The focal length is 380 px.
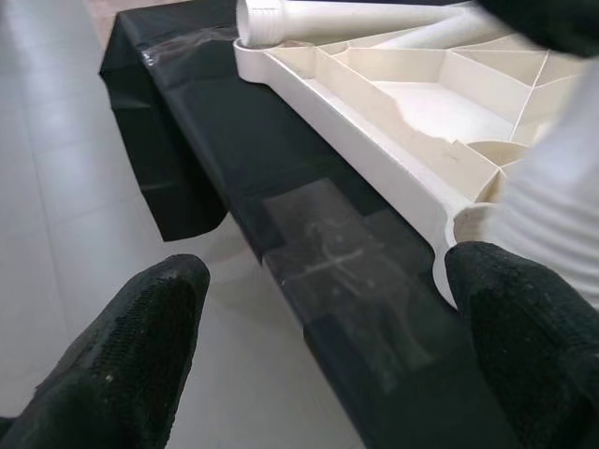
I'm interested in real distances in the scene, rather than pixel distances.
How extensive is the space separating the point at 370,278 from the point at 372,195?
7.0 cm

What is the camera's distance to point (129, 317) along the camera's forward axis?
0.231ft

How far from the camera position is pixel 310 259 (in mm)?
220

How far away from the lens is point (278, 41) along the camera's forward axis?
35.9cm

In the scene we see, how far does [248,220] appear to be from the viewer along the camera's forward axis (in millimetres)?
253

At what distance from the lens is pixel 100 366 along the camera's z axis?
0.061 metres

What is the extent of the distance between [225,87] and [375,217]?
0.742 ft

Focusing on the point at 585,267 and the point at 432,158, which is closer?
the point at 585,267

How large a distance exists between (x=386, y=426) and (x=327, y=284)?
2.97 inches

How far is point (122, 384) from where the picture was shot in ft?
0.205

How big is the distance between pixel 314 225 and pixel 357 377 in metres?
0.098

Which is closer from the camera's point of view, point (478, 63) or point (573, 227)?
point (573, 227)

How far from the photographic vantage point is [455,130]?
0.992ft

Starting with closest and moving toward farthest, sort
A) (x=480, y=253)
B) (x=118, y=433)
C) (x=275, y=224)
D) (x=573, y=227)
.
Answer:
(x=118, y=433)
(x=480, y=253)
(x=573, y=227)
(x=275, y=224)

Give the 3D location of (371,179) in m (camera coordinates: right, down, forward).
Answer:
(0.048, -0.030, 0.261)

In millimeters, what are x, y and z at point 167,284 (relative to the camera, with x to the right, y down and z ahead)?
(-29, 13, 80)

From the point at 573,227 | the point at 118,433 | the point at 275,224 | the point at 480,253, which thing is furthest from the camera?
the point at 275,224

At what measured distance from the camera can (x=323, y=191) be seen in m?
0.260

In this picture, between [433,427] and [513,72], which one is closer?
[433,427]

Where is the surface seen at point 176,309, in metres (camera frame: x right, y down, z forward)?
(-0.027, 0.018, 0.080)

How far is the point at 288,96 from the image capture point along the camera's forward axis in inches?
13.25

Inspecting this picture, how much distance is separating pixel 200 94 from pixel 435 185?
25.2cm

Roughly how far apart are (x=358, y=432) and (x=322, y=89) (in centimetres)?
29.2
